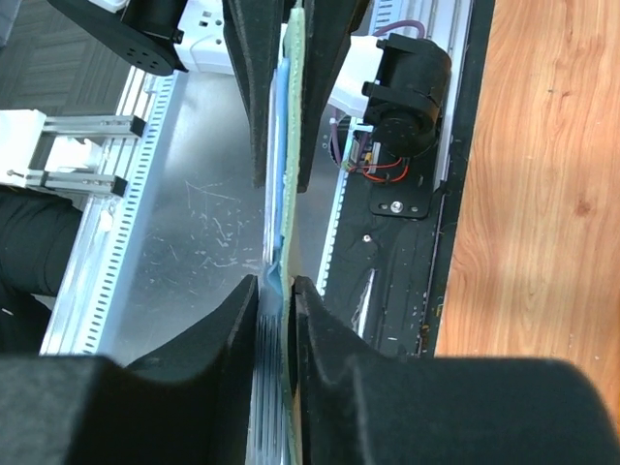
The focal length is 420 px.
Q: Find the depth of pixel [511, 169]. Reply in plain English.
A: I'd say 0.458 m.
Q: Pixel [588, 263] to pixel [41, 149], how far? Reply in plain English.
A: They're about 0.902 m apart.
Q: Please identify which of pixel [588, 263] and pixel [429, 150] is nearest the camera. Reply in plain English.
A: It's pixel [588, 263].
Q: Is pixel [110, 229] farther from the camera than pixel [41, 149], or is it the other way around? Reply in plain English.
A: That's pixel [41, 149].
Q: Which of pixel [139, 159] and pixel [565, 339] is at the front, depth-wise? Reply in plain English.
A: Looks like pixel [565, 339].
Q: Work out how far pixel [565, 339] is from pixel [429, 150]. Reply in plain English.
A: About 0.236 m apart.
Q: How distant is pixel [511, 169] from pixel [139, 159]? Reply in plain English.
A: 0.557 m
